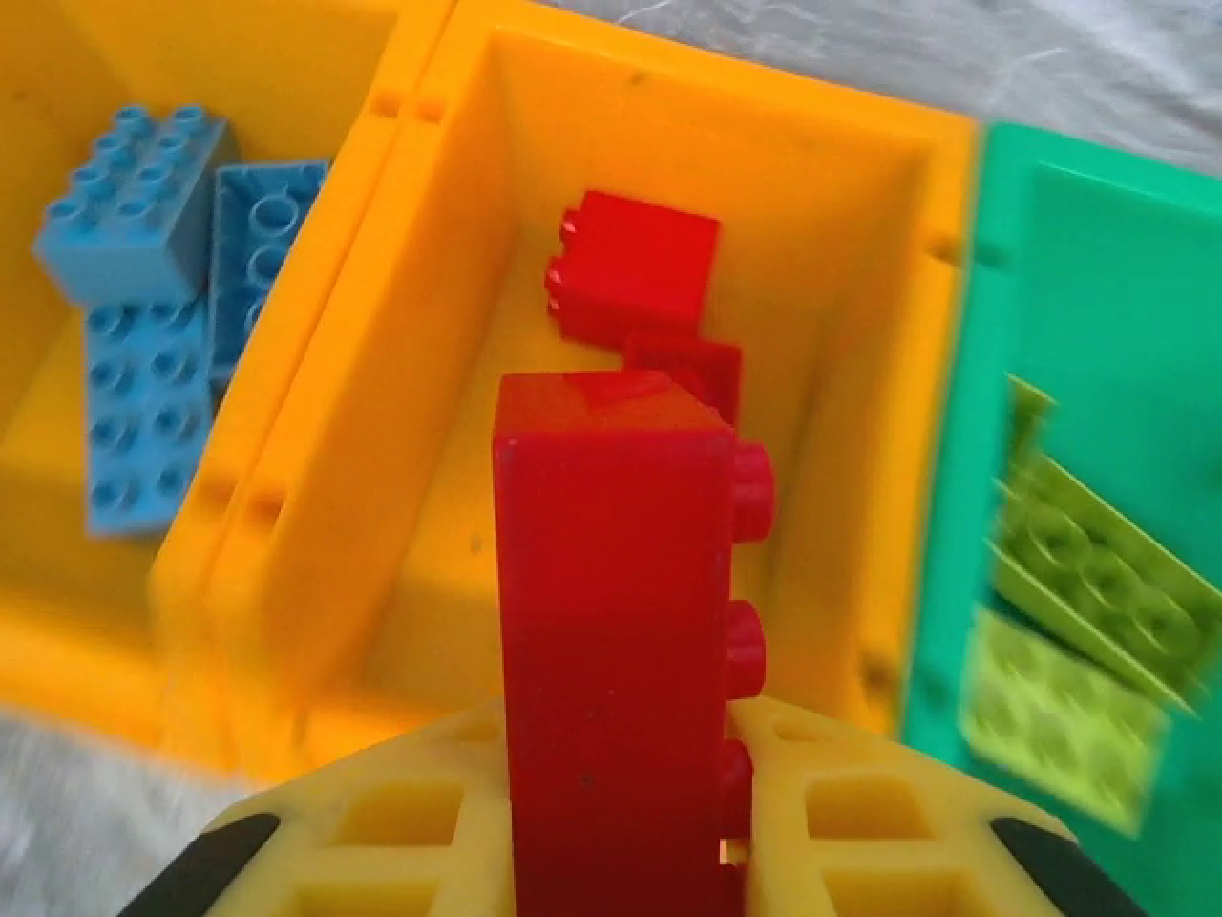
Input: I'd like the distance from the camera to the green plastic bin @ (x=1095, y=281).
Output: 182 mm
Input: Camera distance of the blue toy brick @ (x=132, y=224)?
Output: 182 mm
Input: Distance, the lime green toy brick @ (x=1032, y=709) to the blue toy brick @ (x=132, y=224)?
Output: 252 mm
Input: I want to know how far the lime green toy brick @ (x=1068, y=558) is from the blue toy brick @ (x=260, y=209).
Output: 236 mm
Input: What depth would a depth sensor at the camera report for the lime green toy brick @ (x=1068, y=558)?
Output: 193 mm
